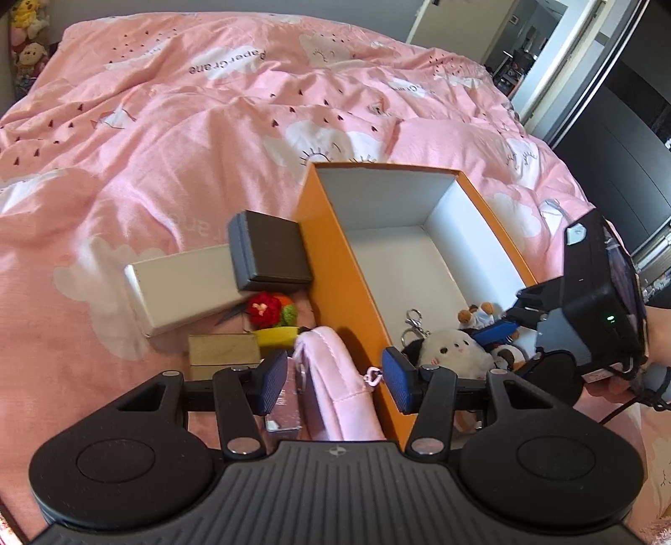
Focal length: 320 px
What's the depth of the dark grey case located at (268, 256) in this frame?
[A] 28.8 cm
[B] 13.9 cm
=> A
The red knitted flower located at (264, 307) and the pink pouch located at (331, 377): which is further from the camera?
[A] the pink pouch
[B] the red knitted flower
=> B
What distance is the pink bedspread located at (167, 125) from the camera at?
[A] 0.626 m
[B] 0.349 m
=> B
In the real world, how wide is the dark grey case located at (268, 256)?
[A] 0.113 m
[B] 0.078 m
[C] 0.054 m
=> B
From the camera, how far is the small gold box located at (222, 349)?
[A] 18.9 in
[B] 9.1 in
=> B
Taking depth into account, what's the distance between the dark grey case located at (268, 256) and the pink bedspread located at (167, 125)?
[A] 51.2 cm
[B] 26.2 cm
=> B
